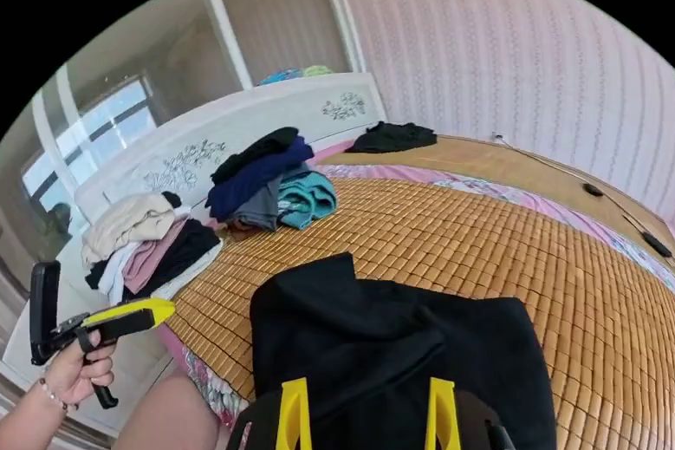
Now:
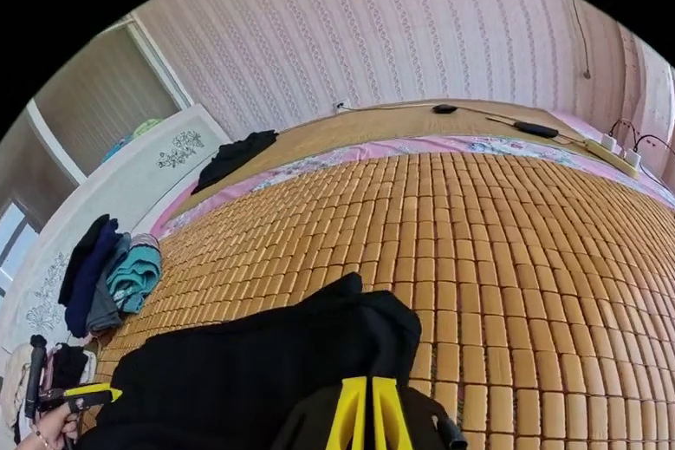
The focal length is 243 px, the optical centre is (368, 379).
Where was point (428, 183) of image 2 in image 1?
[589, 262]
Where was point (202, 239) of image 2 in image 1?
[386, 201]
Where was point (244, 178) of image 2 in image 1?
[417, 166]
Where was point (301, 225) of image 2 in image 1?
[501, 244]
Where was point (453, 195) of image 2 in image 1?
[604, 281]
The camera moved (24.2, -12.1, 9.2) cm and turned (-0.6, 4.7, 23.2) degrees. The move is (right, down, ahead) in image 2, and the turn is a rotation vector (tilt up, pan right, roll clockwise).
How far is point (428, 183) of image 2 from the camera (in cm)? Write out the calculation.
In image 1: (589, 262)
Lens distortion: too large to triangulate
Depth by eye ≈ 34.7 cm
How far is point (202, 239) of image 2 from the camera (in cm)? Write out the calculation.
In image 1: (386, 201)
Lens distortion: too large to triangulate
Depth by eye ≈ 50.8 cm
